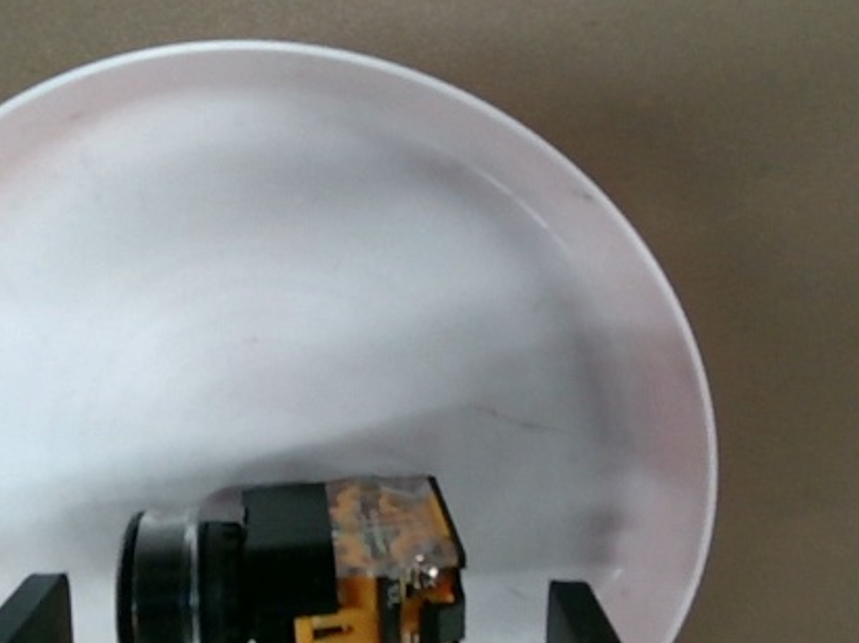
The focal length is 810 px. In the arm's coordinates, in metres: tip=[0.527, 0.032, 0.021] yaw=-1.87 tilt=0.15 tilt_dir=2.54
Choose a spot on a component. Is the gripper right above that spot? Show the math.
Component: pixel (344, 568)
Where the gripper would land: (316, 600)
Gap right in the picture ≈ 0.007 m
Gap up in the picture ≈ 0.013 m
Picture right, in the arm's axes = (cos(yaw), sin(yaw)) = (cos(-1.87), sin(-1.87)) = (-0.295, -0.956)
Picture up, in the arm's axes = (-sin(yaw), cos(yaw)) = (0.956, -0.295)
Move = gap right × picture right + gap up × picture up = 0.007 × (-0.295, -0.956) + 0.013 × (0.956, -0.295) = (0.010, -0.011) m
Goal = tip + move = (0.527, 0.032) + (0.010, -0.011) = (0.537, 0.021) m
Distance to move = √(0.010² + (-0.011)²) = 0.015 m
Lined up (within 0.02 m)? 0.015 < 0.02, so yes
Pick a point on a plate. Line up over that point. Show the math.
Plate: pixel (204, 269)
Where the gripper would land: (316, 600)
Gap right in the picture ≈ -0.025 m
Gap up in the picture ≈ 0.064 m
Picture right, in the arm's axes = (cos(yaw), sin(yaw)) = (cos(-1.87), sin(-1.87)) = (-0.295, -0.956)
Picture up, in the arm's axes = (-sin(yaw), cos(yaw)) = (0.956, -0.295)
Move = gap right × picture right + gap up × picture up = -0.025 × (-0.295, -0.956) + 0.064 × (0.956, -0.295) = (0.069, 0.005) m
Goal = tip + move = (0.527, 0.032) + (0.069, 0.005) = (0.596, 0.037) m
Distance to move = √(0.069² + 0.005²) = 0.069 m
Lined up before moving (within 0.02 m)? 0.069 ≥ 0.02, so no
